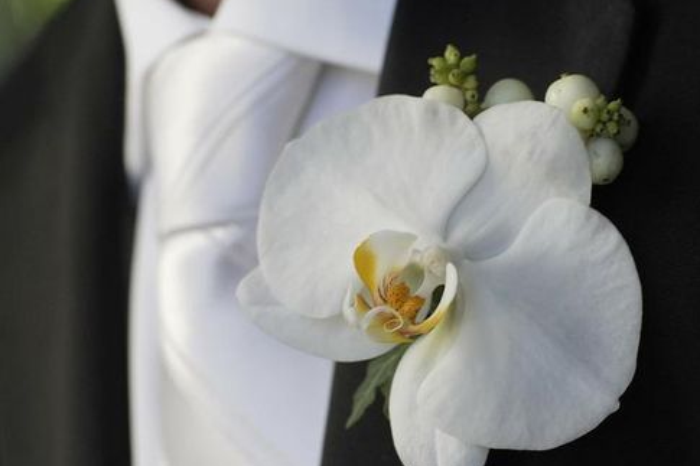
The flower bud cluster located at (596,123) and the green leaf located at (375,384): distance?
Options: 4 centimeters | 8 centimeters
8 centimeters

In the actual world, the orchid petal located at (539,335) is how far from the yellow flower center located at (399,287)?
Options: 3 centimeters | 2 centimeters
3 centimeters

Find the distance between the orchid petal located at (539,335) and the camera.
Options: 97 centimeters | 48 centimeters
48 centimeters

